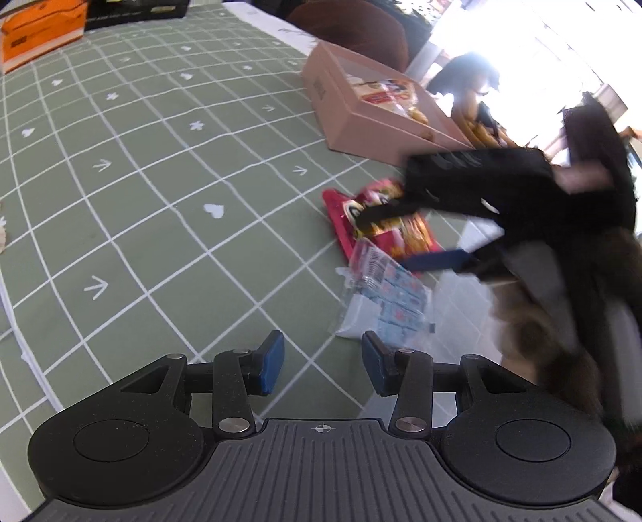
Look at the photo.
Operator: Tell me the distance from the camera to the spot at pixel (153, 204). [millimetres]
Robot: 194
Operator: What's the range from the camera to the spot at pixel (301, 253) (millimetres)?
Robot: 228
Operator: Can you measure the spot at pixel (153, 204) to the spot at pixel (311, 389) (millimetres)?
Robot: 170
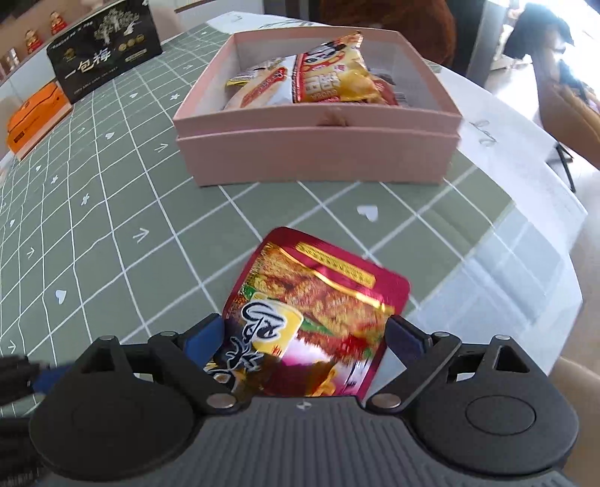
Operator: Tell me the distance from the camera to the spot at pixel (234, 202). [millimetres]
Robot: 211
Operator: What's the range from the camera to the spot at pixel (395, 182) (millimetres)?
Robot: 212
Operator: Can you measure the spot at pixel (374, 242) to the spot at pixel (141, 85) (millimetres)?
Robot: 449
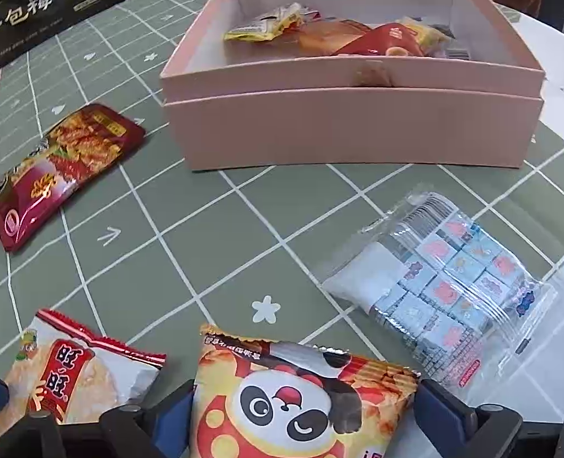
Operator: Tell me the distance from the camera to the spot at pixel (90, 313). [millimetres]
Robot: 202
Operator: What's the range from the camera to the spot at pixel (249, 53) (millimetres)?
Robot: 324
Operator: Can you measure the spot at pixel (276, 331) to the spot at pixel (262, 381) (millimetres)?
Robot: 61
